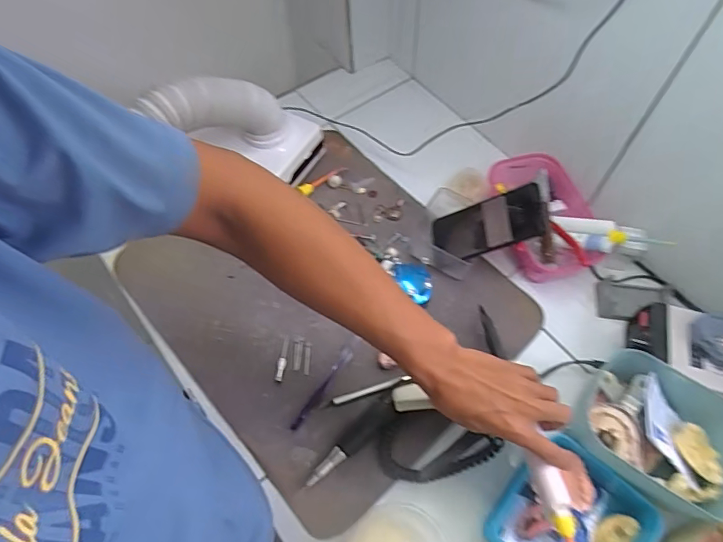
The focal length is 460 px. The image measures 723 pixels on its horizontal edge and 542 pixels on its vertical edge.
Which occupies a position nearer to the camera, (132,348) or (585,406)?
(132,348)

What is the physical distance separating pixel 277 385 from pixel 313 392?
0.150ft

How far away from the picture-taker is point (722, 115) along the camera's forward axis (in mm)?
481

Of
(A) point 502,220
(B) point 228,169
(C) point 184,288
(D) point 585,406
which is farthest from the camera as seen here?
(C) point 184,288

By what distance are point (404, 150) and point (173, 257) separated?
0.366m

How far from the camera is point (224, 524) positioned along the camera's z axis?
408 millimetres

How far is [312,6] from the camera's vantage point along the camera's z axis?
39.39 inches

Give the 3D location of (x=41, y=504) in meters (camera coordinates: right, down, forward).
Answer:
(-0.153, 0.112, 0.243)

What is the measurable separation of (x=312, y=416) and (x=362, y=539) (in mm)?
142

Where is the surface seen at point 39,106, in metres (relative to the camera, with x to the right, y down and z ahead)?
(-0.154, -0.080, 0.240)

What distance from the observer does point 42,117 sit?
239 mm

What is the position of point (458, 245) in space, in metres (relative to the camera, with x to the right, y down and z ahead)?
(0.137, -0.036, 0.633)

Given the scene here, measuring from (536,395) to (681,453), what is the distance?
177mm

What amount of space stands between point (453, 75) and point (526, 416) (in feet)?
2.622

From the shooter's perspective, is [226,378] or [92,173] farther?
[226,378]

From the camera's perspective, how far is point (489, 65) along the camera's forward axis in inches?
34.69

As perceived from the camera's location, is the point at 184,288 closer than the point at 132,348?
No

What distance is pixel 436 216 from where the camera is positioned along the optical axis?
26.76 inches

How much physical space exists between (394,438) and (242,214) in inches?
12.94

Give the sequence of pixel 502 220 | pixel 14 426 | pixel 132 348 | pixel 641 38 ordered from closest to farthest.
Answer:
pixel 14 426, pixel 132 348, pixel 641 38, pixel 502 220

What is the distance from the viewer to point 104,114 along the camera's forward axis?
10.68 inches

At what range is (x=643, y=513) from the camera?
1.526ft

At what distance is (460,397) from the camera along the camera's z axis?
0.418 metres
